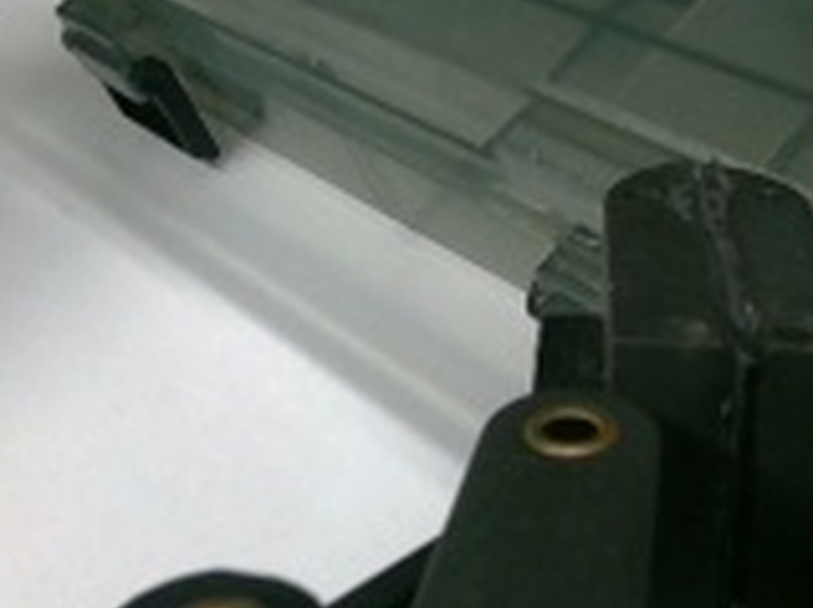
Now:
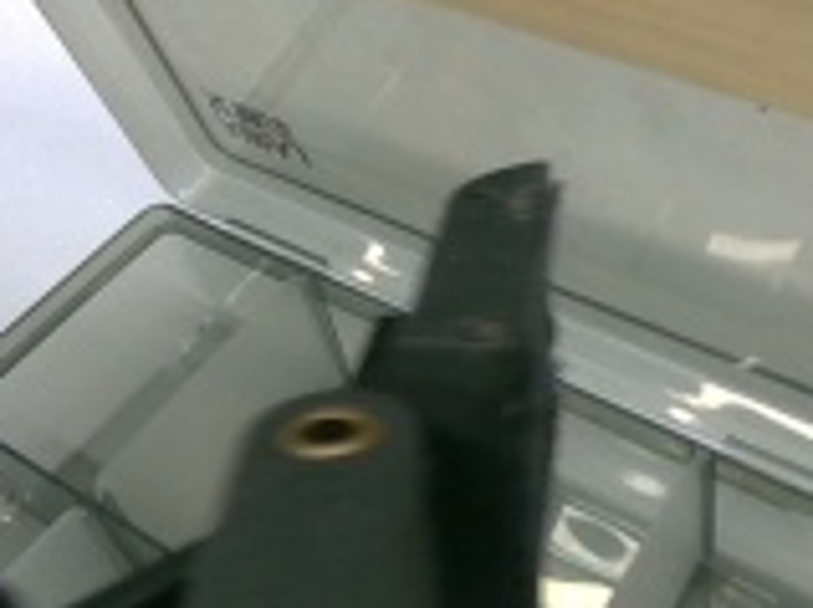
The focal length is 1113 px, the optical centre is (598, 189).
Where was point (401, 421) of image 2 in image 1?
on the gripper
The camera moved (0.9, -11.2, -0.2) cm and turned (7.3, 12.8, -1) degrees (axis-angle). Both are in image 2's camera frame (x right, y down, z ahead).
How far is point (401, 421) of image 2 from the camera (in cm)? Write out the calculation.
In image 1: it moves with the camera, so can't triangulate
Depth by eye ≈ 7.0 cm
